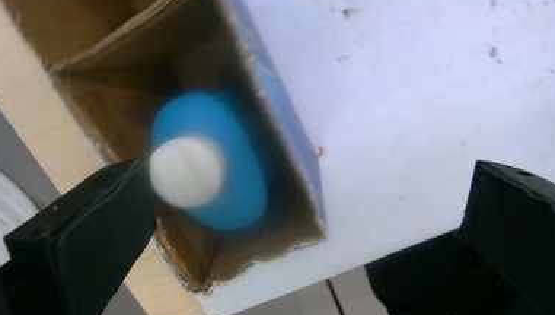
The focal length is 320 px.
In camera coordinates, the box at x=120, y=70 has a depth of 0.217 m.
The distance between the lens and the spot at pixel x=289, y=314 is 1.251 m.
The bottle at x=210, y=166 lies at roughly 0.143 m from the camera.
Subtracting the depth of the spot at pixel x=178, y=223 from that of the spot at pixel x=311, y=121 gives 0.125 m.
The camera depth at the spot at pixel x=235, y=225 is 0.185 m.
Relative to the camera, the spot at pixel x=450, y=181 sits at a depth of 0.335 m.
